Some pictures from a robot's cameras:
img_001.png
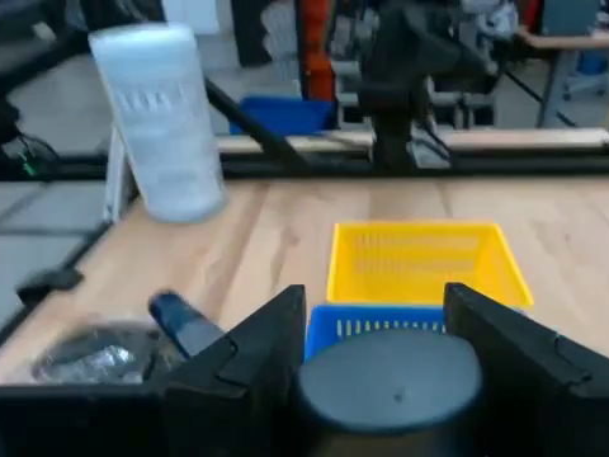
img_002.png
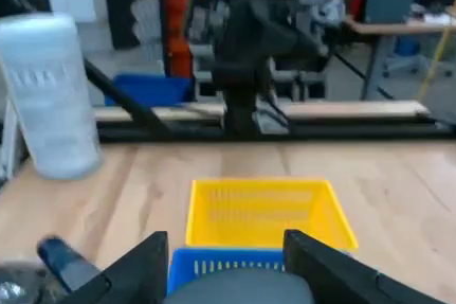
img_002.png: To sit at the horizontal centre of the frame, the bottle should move right.
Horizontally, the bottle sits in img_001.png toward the left.
